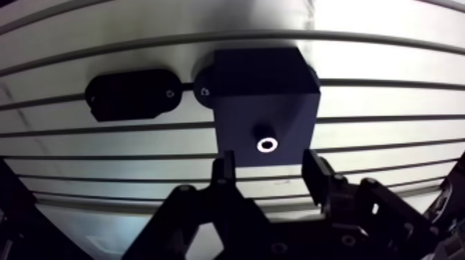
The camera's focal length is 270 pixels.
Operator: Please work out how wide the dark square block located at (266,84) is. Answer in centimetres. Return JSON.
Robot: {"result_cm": 7.5}
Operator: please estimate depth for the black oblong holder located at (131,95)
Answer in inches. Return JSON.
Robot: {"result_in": 9.4}
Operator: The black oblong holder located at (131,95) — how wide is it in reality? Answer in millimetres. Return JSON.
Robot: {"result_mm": 47}
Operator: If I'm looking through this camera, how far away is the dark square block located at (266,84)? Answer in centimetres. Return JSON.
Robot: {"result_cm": 18.1}
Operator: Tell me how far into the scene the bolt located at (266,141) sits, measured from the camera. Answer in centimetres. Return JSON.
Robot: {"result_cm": 19.5}
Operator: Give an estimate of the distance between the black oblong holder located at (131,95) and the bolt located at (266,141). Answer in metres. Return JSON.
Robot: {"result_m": 0.133}
